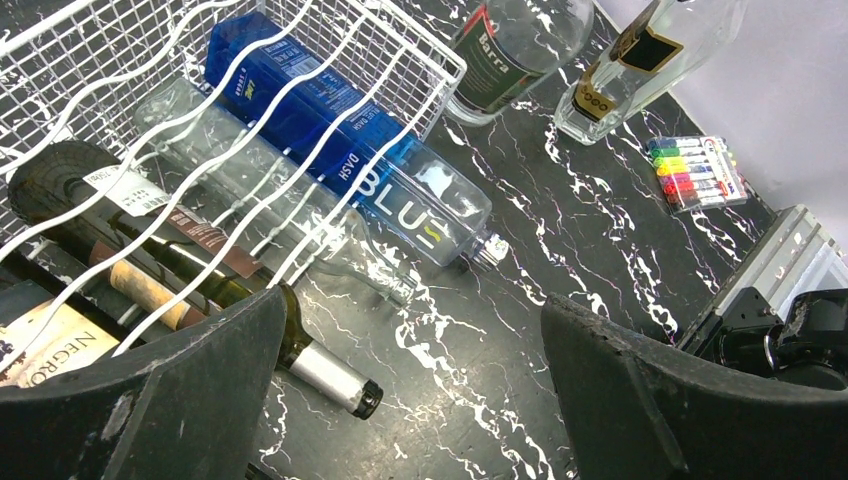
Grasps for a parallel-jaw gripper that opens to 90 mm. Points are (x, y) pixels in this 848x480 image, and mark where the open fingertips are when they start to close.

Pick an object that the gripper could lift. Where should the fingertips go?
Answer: [[291, 393], [341, 344]]

